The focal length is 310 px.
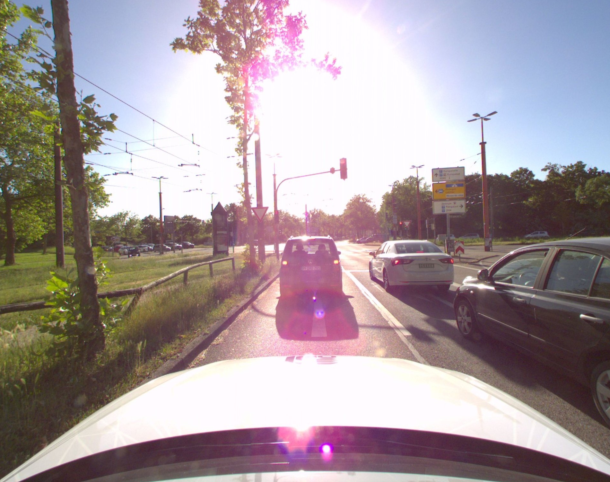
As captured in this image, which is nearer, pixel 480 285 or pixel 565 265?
pixel 565 265

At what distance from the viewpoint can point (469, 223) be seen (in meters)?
64.6

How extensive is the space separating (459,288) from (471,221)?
68.2 m

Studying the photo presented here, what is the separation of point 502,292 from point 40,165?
2761 centimetres

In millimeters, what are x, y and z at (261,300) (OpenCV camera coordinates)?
(-1114, 1477, 7906)

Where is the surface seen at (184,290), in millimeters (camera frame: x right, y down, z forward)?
(-2518, 1019, 6511)

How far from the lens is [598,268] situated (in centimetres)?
293

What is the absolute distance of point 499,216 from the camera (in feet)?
209

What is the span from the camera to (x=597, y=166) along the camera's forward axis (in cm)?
5688

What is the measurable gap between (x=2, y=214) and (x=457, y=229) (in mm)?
72736

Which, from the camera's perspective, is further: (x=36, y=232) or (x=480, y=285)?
(x=36, y=232)

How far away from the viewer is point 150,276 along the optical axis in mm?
13497

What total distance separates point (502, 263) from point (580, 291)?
1.29 metres

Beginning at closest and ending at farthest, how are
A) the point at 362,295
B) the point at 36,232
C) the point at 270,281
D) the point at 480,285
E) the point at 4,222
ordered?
the point at 480,285 → the point at 362,295 → the point at 270,281 → the point at 4,222 → the point at 36,232

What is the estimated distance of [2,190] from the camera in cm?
2615

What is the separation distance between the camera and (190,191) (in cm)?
2251

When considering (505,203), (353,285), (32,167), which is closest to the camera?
(353,285)

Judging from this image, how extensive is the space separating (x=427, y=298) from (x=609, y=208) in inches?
2845

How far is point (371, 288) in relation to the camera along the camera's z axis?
9.49 metres

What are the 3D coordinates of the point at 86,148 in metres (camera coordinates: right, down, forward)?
(-2.66, -1.11, 3.78)

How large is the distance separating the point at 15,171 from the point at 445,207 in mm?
32140

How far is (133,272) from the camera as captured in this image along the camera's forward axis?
53.3 feet

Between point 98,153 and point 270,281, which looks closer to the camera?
point 98,153
